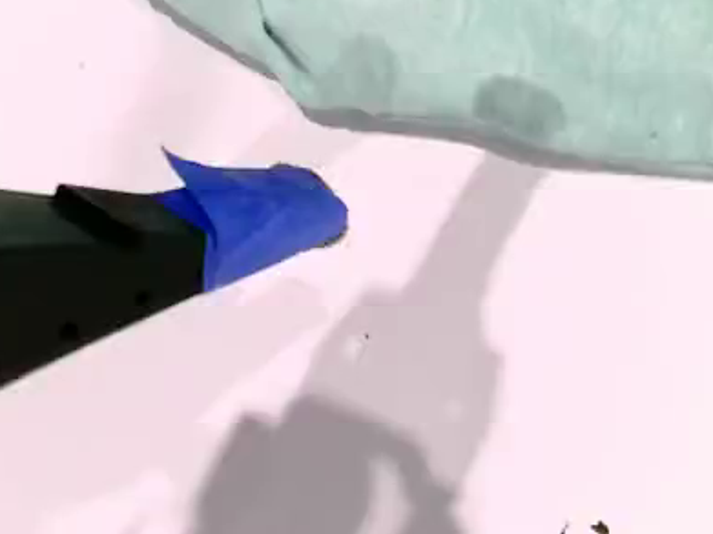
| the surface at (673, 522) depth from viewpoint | 3.8 inches |
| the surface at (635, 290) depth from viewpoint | 4.1 inches |
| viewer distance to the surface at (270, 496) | 5.4 inches |
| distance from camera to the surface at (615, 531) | 3.9 inches |
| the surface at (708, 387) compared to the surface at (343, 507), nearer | the surface at (708, 387) |
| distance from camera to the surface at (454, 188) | 4.9 inches |
